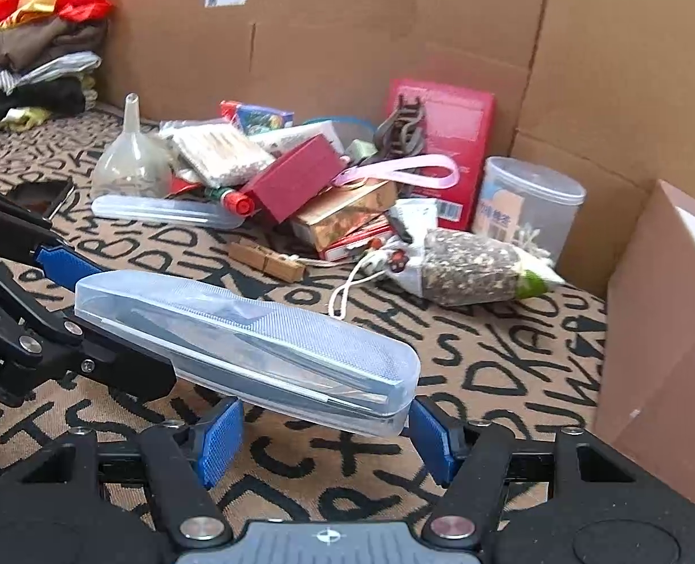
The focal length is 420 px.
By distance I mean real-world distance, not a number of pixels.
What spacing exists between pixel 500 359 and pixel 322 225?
5.98 inches

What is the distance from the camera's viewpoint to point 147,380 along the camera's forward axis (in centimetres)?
13.7

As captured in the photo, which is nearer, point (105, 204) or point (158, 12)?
point (105, 204)

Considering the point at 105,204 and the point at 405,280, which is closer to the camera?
the point at 405,280

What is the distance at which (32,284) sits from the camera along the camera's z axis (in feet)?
0.761

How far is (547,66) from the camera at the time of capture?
0.333m

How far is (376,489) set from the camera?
161 millimetres

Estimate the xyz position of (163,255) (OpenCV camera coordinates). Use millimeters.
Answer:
(-135, -21, 294)

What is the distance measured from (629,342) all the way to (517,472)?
0.194 meters

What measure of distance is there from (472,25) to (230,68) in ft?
1.059

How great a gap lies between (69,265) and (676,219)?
351 millimetres

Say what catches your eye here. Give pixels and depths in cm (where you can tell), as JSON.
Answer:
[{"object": "brown cardboard box", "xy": [687, 332], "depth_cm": 13.7}, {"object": "clear plastic case", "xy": [248, 343]}]

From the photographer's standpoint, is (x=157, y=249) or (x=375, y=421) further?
(x=157, y=249)

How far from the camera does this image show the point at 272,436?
175mm

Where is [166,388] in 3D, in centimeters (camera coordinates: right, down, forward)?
(-6.5, 3.8, 14.0)

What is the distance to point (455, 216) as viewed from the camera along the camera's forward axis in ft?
1.223

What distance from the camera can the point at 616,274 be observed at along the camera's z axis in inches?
13.95

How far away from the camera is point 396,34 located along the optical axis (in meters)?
0.393
